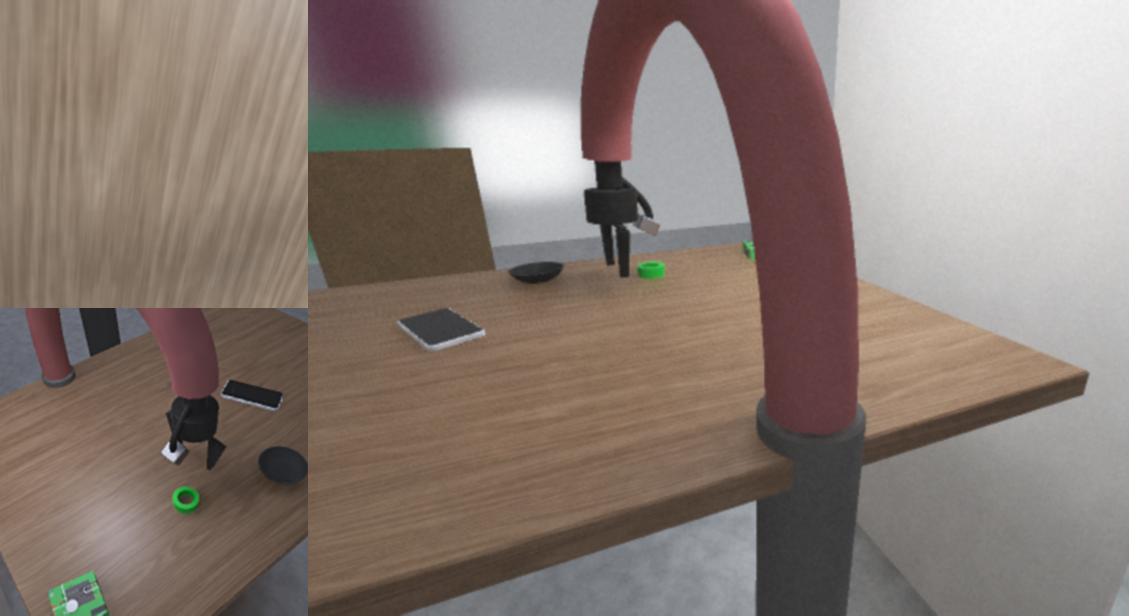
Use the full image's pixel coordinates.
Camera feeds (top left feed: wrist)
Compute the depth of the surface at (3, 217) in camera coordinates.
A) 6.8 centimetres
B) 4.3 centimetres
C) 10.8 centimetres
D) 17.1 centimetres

C

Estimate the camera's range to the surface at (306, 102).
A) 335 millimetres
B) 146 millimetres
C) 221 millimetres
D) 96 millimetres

D

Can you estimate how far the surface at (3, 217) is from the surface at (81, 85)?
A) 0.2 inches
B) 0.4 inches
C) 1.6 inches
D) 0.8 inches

C

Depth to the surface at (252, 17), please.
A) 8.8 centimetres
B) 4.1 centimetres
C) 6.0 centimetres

A

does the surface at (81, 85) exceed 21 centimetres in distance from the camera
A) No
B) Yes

A

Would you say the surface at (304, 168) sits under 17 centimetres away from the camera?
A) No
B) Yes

B

